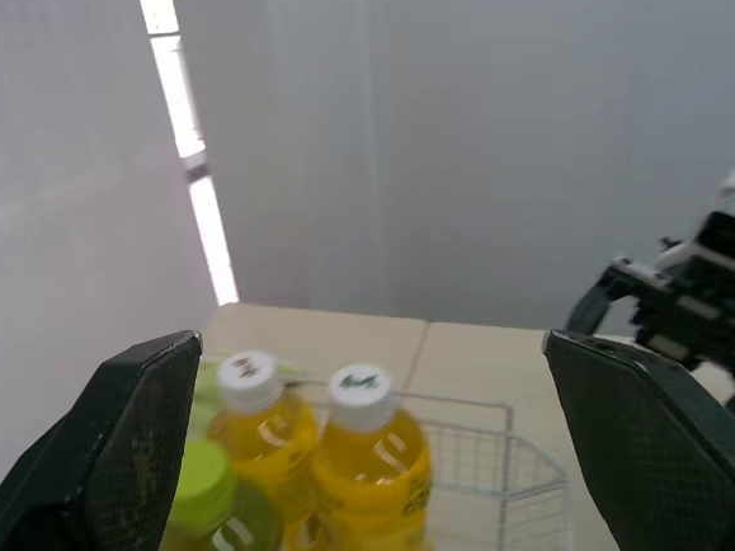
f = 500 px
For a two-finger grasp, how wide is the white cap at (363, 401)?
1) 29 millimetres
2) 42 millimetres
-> 1)
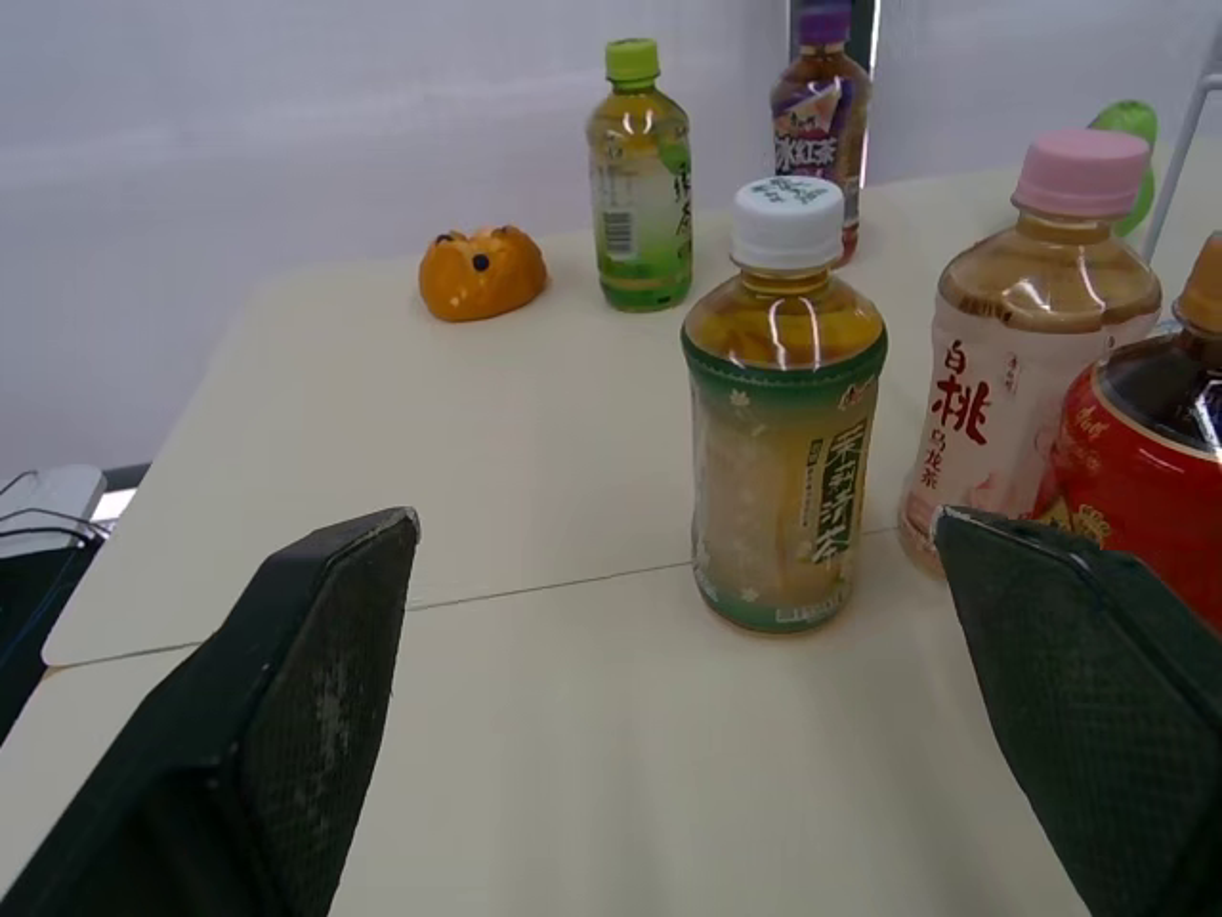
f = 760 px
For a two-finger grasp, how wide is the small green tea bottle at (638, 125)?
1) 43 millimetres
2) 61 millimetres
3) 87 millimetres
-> 2)
